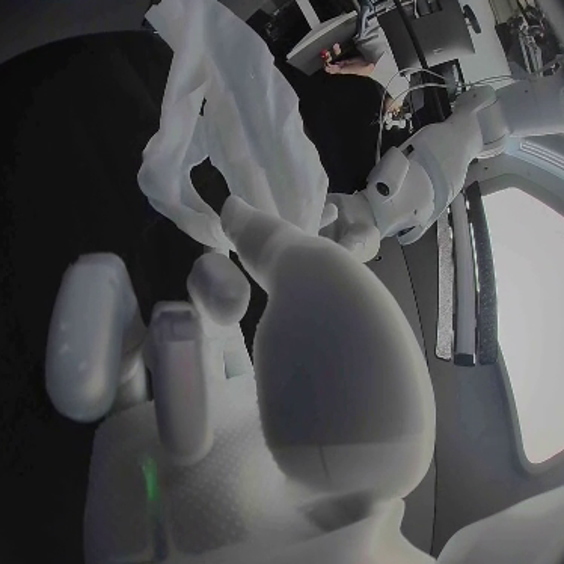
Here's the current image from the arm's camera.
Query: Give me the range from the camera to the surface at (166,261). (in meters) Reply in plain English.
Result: Looking through the camera, the surface at (166,261) is about 0.543 m away.
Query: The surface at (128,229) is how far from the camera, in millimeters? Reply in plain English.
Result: The camera sees the surface at (128,229) at a depth of 449 mm.
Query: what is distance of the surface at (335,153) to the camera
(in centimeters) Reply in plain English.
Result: Measured from the camera, the surface at (335,153) is 222.2 cm away.
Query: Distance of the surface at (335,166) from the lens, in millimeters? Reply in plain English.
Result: Looking through the camera, the surface at (335,166) is about 2315 mm away.
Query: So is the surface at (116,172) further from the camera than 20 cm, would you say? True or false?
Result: true
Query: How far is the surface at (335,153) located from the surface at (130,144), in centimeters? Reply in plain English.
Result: The actual distance between the surface at (335,153) and the surface at (130,144) is close to 226.3 cm.
